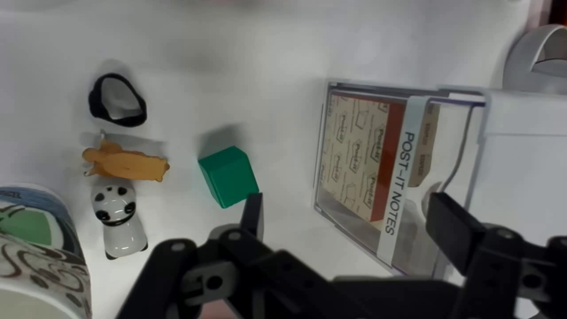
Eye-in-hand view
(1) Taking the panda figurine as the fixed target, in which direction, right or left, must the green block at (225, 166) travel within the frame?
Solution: left
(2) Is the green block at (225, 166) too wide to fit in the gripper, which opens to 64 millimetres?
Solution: no
